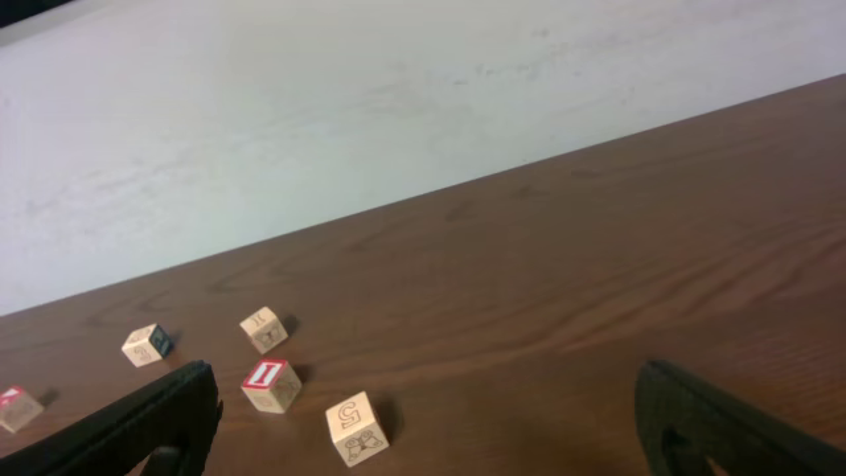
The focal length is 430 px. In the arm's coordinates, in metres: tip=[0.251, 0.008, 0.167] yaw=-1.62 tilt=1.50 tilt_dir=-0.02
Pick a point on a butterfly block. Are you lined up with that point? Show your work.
Butterfly block: at (262, 328)
Spot straight below the gripper: below the image
Offset right in the image: about -0.206 m
Offset up in the image: about 0.247 m
Image right, in the arm's axes = (cos(yaw), sin(yaw)) = (cos(-1.62), sin(-1.62)) = (-0.049, -0.999)
Image up, in the arm's axes = (-sin(yaw), cos(yaw)) = (0.999, -0.049)
Move = offset right * image right + offset up * image up = -0.206 * (-0.049, -0.999) + 0.247 * (0.999, -0.049) = (0.257, 0.194) m
Target = tip + move = (0.251, 0.008) + (0.257, 0.194) = (0.508, 0.202) m
Length of the move = sqrt(0.257^2 + 0.194^2) = 0.322 m
Lined up (within 0.02 m)? 0.322 >= 0.02, so no
